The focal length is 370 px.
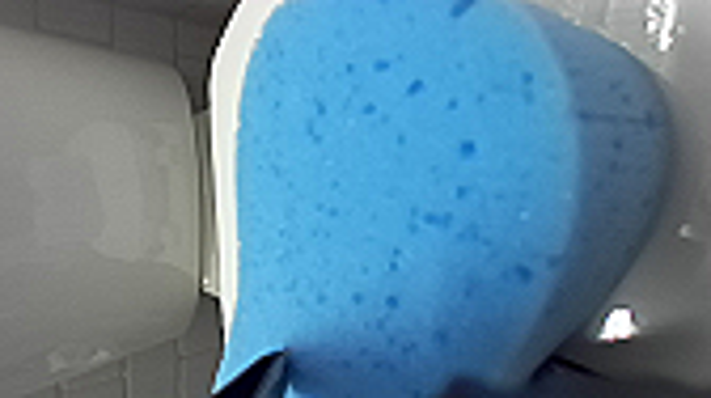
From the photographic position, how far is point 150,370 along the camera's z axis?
0.592 metres
